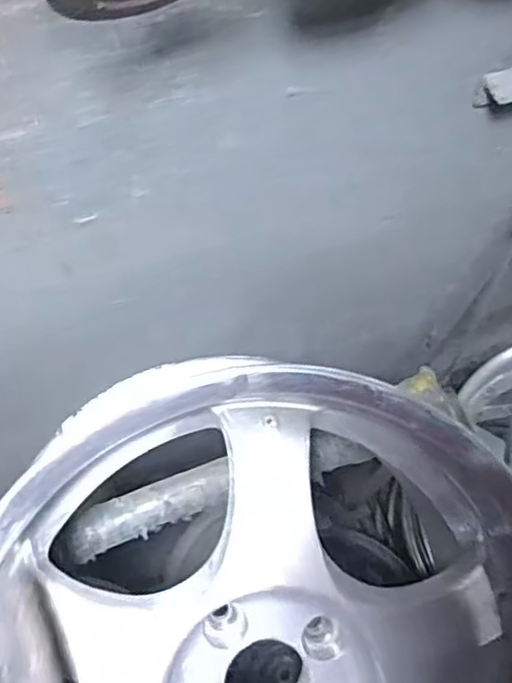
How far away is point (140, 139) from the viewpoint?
19.42 inches

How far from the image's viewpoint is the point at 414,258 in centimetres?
79.3

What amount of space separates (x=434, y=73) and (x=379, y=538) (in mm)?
636

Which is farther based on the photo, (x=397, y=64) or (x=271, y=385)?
(x=397, y=64)

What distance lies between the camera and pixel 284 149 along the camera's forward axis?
554 millimetres

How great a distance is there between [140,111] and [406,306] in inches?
21.49

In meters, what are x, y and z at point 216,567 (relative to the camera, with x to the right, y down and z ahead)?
(-0.027, 0.149, 0.431)

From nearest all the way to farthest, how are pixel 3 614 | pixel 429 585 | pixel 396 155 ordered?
pixel 3 614 < pixel 429 585 < pixel 396 155

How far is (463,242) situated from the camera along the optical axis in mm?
785

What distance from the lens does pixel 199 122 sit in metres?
0.495

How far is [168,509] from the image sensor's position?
1.967 ft

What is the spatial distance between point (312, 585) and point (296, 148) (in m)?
0.348

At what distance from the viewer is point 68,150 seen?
480 mm

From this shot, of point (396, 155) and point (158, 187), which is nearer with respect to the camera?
point (158, 187)

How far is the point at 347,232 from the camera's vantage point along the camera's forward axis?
27.66 inches

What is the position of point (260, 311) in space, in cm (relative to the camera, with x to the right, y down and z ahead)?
(0.3, -3.7, 80.0)

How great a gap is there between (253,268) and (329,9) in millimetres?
310

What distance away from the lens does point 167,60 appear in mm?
431

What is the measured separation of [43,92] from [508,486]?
1.345 ft

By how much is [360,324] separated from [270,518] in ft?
1.643

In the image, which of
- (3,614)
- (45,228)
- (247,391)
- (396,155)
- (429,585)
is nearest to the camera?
(3,614)

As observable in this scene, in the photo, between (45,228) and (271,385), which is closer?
(271,385)

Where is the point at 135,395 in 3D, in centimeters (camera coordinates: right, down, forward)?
(-11.3, 4.9, 59.7)
